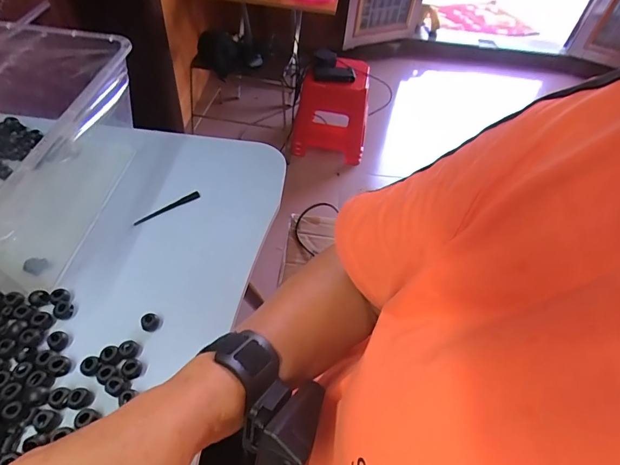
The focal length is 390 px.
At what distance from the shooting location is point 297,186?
1.685 metres

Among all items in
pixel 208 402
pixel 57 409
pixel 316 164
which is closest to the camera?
pixel 208 402

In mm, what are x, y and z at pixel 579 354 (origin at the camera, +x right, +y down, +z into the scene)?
(105, 48, 153)

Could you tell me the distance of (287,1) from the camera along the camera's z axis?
1629 mm

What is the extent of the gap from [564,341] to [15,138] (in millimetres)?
672

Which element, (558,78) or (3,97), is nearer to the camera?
(3,97)

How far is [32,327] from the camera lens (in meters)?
0.380

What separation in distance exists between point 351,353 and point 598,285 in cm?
20.9

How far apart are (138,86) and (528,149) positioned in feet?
5.433

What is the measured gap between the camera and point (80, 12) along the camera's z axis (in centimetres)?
128.6

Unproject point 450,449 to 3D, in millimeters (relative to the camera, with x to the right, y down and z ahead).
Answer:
(61, 93, 168)

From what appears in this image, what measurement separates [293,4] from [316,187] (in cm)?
73.3

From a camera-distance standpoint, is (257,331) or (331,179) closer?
(257,331)

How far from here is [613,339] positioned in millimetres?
149

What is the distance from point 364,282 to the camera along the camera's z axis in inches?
11.74

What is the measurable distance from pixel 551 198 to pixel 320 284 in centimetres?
19.0

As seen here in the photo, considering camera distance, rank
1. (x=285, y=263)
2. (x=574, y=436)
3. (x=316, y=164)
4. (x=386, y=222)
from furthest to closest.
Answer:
1. (x=316, y=164)
2. (x=285, y=263)
3. (x=386, y=222)
4. (x=574, y=436)

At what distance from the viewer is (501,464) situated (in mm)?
155

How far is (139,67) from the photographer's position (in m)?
1.522

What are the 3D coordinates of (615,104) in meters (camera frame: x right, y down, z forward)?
(0.133, -0.056, 0.171)

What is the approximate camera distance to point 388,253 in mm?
264

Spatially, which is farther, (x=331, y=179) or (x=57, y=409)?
(x=331, y=179)

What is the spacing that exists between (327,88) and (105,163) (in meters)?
1.196
